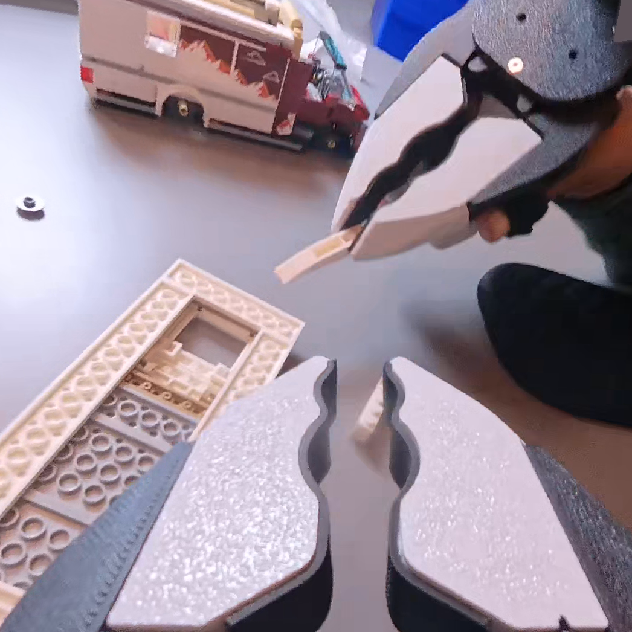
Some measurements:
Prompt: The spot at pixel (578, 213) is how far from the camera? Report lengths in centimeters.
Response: 30.3 cm, roughly.

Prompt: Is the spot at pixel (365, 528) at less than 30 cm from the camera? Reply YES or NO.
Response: YES.

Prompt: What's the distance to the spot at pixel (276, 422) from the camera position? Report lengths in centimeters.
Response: I'd say 9.9 cm.

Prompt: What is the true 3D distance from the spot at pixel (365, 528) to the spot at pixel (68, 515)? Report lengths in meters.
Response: 0.104 m or so.

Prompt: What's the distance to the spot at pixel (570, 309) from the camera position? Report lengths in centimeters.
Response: Its depth is about 32.2 cm.

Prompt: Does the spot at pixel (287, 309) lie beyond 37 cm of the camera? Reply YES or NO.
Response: NO.

